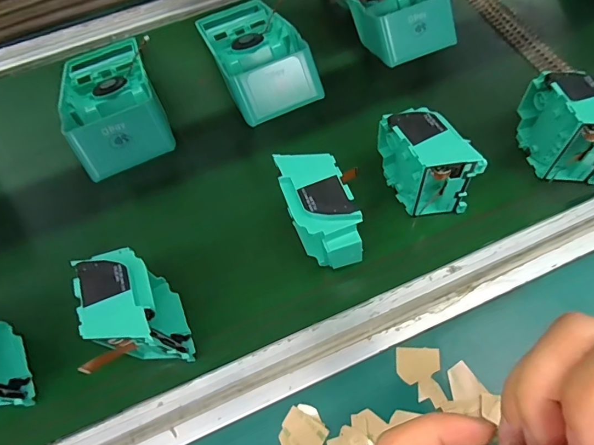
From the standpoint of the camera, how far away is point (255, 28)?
44.3cm

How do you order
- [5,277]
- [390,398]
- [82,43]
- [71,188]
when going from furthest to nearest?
[82,43], [71,188], [5,277], [390,398]

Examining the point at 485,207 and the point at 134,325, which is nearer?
the point at 134,325

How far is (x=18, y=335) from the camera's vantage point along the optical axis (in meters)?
0.333

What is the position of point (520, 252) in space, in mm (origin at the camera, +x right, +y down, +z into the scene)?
(173, 24, 304)

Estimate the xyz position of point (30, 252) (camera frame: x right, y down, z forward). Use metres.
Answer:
(-0.229, 0.026, 0.373)

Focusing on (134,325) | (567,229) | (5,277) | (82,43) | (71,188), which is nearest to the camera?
(134,325)

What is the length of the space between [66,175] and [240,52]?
0.209 meters

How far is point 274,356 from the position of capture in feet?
0.973

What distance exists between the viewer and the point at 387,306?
30.3 centimetres

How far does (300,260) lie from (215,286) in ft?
0.233

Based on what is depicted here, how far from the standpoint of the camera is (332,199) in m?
0.271

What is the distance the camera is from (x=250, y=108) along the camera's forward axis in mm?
376

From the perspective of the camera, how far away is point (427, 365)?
27.8cm

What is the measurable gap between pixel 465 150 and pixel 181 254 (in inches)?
9.22

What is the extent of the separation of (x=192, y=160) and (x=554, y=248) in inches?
12.84

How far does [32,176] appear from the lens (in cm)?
41.8

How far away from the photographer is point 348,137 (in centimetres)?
38.7

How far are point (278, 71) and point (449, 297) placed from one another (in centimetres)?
24.2

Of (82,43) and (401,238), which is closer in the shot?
(401,238)

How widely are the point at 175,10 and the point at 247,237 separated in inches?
12.75

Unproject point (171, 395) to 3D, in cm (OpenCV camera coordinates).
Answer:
(-8.8, 12.3, 29.8)

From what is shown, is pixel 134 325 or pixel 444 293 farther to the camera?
pixel 444 293
